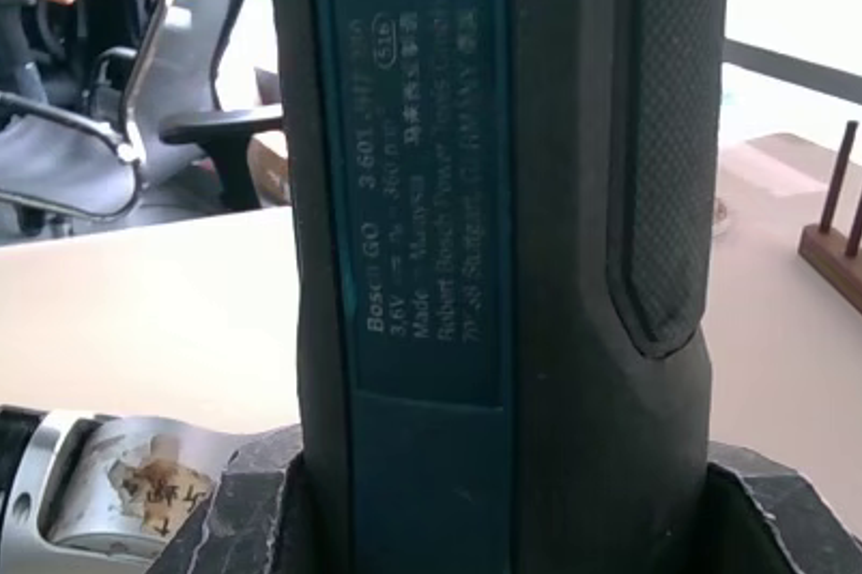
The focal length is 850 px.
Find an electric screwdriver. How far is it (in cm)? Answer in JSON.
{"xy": [504, 13], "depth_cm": 5.7}
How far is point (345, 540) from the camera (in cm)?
7.6
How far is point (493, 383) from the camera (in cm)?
6.5
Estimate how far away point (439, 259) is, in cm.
6.3
